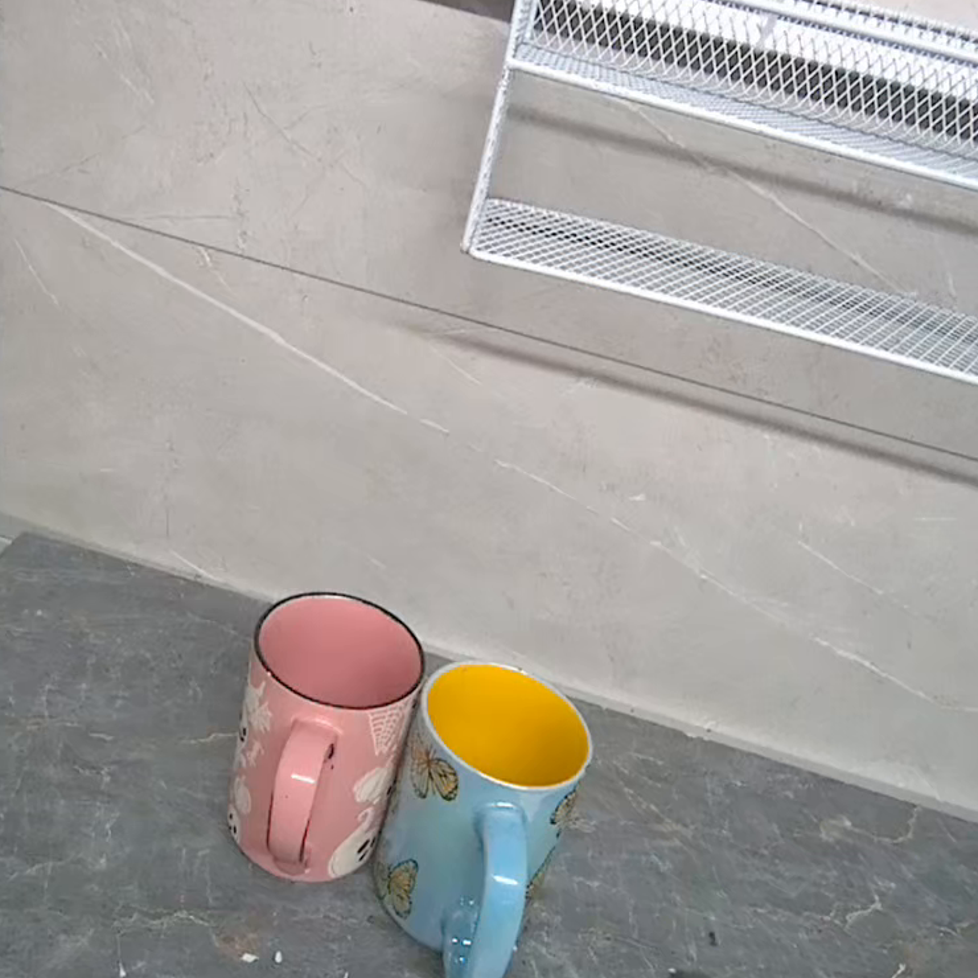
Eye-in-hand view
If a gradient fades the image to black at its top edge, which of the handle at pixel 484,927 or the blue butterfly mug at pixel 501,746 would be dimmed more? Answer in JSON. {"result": "the blue butterfly mug"}
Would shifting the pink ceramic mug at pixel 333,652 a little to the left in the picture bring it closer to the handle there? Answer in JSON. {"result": "no"}
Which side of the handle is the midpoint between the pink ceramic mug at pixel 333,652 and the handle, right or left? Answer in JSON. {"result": "left"}
